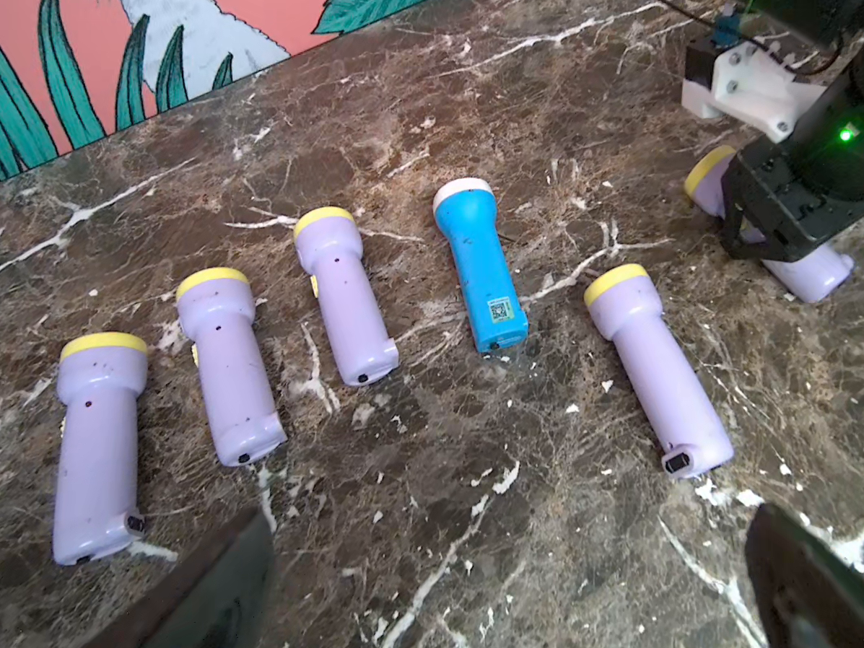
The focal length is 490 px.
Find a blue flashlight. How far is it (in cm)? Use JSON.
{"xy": [466, 206], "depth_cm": 35.2}
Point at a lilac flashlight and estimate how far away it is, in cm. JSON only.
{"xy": [620, 296], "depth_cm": 31.0}
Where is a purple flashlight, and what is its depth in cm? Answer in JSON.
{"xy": [216, 306], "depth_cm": 32.3}
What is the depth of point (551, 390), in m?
0.324
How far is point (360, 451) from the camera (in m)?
0.309
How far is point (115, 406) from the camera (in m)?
0.300
